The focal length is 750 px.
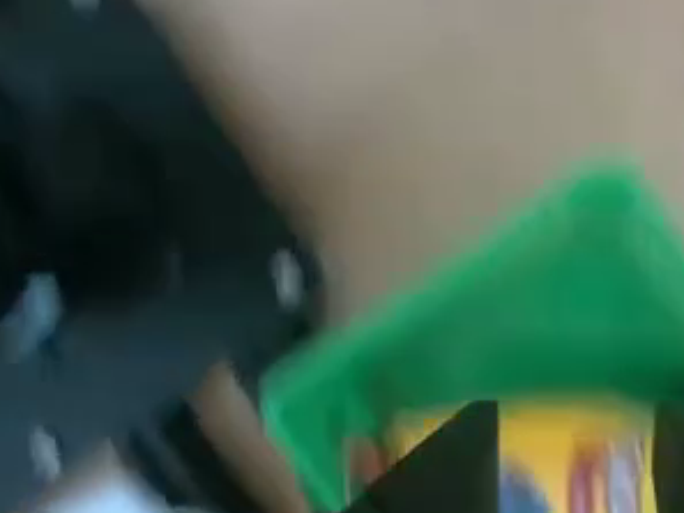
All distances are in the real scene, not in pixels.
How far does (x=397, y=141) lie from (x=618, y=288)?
3.26 inches

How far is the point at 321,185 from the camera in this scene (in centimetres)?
24.9

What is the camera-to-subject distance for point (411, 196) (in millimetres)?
239

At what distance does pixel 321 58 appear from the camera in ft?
0.80

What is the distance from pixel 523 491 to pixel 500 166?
9.9 cm

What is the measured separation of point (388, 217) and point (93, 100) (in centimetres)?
9.2

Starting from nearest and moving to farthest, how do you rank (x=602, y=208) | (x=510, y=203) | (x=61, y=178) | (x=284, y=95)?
1. (x=602, y=208)
2. (x=61, y=178)
3. (x=510, y=203)
4. (x=284, y=95)

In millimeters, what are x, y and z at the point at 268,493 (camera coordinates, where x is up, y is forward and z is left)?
(-83, 265, 25)

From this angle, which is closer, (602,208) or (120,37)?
(602,208)

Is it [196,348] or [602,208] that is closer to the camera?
[602,208]

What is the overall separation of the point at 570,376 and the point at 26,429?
0.18 m

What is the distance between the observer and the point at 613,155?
0.22m

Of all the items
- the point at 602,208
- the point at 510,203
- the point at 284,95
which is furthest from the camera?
the point at 284,95

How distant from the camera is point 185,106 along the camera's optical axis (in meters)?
0.24

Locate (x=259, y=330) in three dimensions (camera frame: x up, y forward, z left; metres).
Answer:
(-0.023, 0.235, 0.024)

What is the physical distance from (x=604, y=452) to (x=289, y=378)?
0.08m

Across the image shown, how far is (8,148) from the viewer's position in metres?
0.20

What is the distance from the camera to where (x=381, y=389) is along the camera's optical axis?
0.741ft

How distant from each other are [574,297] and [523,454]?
5.5 centimetres

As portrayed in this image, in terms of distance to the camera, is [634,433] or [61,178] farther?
[61,178]

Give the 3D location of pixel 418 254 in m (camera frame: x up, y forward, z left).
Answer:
(0.001, 0.241, -0.025)

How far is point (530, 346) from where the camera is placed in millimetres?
218

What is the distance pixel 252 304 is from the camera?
0.771 ft
